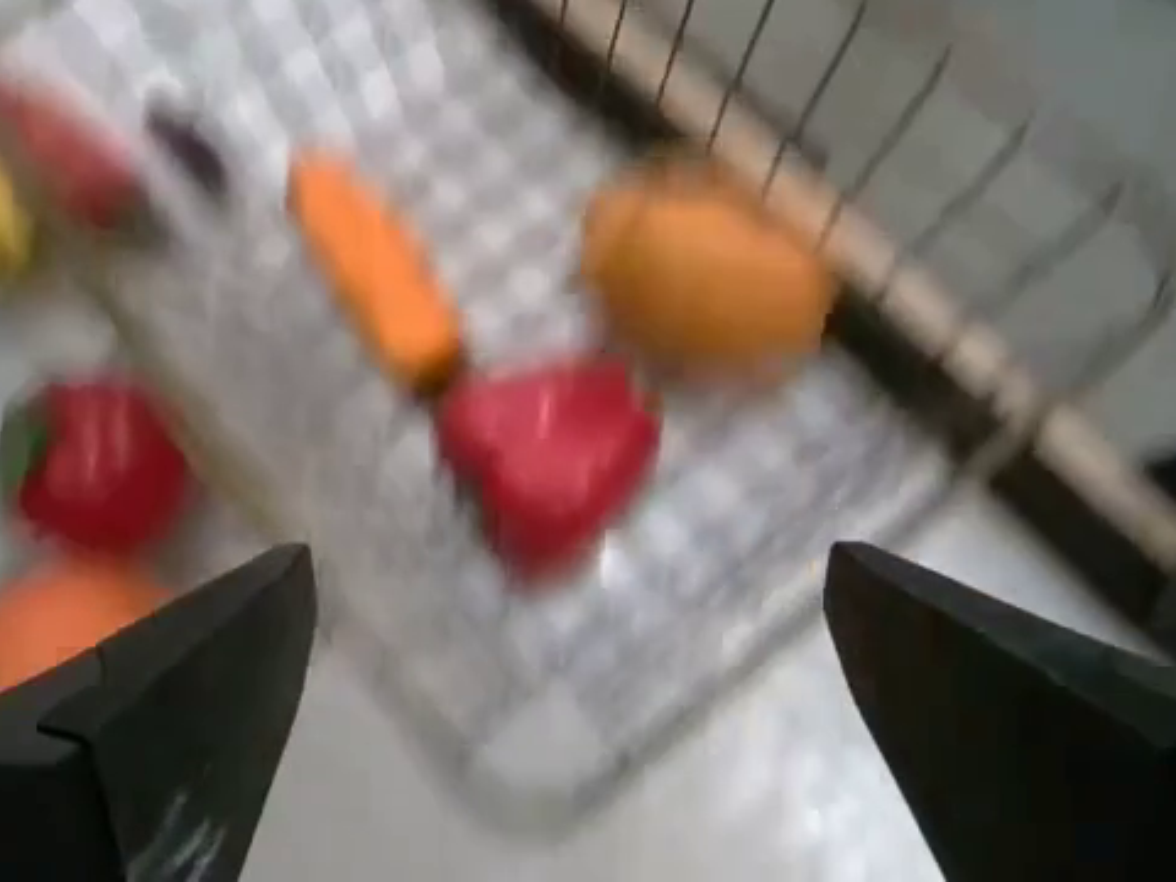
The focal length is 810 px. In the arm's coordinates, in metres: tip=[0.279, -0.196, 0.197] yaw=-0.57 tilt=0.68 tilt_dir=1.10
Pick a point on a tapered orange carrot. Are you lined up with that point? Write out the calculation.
Tapered orange carrot: at (366, 246)
Where the gripper would land if lowered vertically: (569, 666)
Gap right in the picture ≈ -0.075 m
Gap up in the picture ≈ 0.155 m
Picture right, in the arm's axes = (cos(yaw), sin(yaw)) = (cos(-0.57), sin(-0.57)) = (0.842, -0.540)
Picture up, in the arm's axes = (-sin(yaw), cos(yaw)) = (0.540, 0.842)
Move = gap right * picture right + gap up * picture up = -0.075 * (0.842, -0.540) + 0.155 * (0.540, 0.842) = (0.021, 0.171) m
Target = tip + move = (0.279, -0.196) + (0.021, 0.171) = (0.300, -0.025) m
Length of the move = sqrt(0.021^2 + 0.171^2) = 0.172 m
Lined up (within 0.02 m)? 0.172 >= 0.02, so no
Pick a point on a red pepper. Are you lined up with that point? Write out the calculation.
Red pepper: at (550, 429)
Where the gripper would land if lowered vertically: (569, 666)
Gap right in the picture ≈ -0.005 m
Gap up in the picture ≈ 0.071 m
Picture right, in the arm's axes = (cos(yaw), sin(yaw)) = (cos(-0.57), sin(-0.57)) = (0.842, -0.540)
Picture up, in the arm's axes = (-sin(yaw), cos(yaw)) = (0.540, 0.842)
Move = gap right * picture right + gap up * picture up = -0.005 * (0.842, -0.540) + 0.071 * (0.540, 0.842) = (0.034, 0.062) m
Target = tip + move = (0.279, -0.196) + (0.034, 0.062) = (0.313, -0.134) m
Length of the move = sqrt(0.034^2 + 0.062^2) = 0.071 m
Lined up (within 0.02 m)? 0.071 >= 0.02, so no
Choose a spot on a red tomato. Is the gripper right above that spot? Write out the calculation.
Red tomato: at (91, 466)
Where the gripper would land if lowered vertically: (569, 666)
Gap right in the picture ≈ -0.161 m
Gap up in the picture ≈ 0.063 m
Picture right, in the arm's axes = (cos(yaw), sin(yaw)) = (cos(-0.57), sin(-0.57)) = (0.842, -0.540)
Picture up, in the arm's axes = (-sin(yaw), cos(yaw)) = (0.540, 0.842)
Move = gap right * picture right + gap up * picture up = -0.161 * (0.842, -0.540) + 0.063 * (0.540, 0.842) = (-0.102, 0.140) m
Target = tip + move = (0.279, -0.196) + (-0.102, 0.140) = (0.177, -0.056) m
Length of the move = sqrt((-0.102)^2 + 0.140^2) = 0.173 m
Lined up (within 0.02 m)? 0.173 >= 0.02, so no
